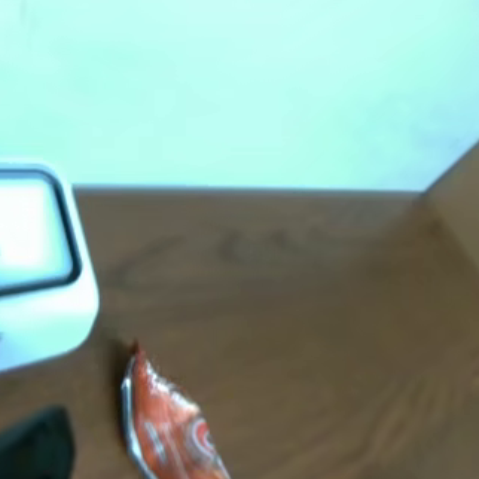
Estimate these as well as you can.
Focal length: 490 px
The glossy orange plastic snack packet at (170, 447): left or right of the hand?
Left.
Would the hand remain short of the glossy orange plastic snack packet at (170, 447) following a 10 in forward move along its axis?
No.
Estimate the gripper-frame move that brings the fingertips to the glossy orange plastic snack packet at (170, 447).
3.1 in to the left, then 7.4 in down, then 6.7 in forward.
